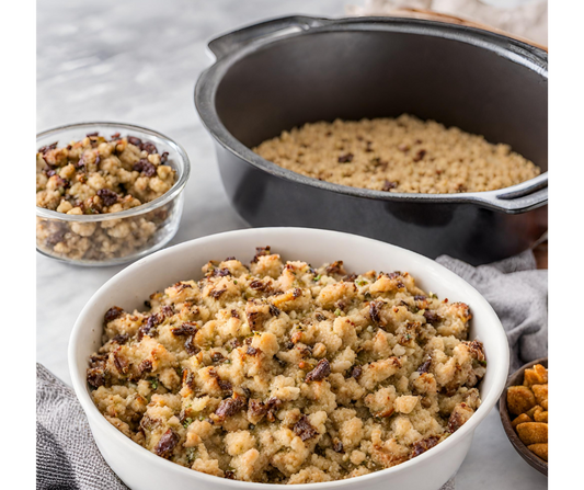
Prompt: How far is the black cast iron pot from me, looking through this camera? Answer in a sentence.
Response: The z-distance from the camera to the black cast iron pot is 86.6 centimeters.

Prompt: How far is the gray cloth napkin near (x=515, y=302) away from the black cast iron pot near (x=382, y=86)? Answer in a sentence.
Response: The estimated distance from the black cast iron pot near (x=382, y=86) to the gray cloth napkin near (x=515, y=302) is 26.2 centimeters.

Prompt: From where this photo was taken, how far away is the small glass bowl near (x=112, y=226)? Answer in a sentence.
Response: From the lens, the small glass bowl near (x=112, y=226) is about 68.3 centimeters away.

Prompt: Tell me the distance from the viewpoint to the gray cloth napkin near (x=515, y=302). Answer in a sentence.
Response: The depth of the gray cloth napkin near (x=515, y=302) is 67.5 centimeters.

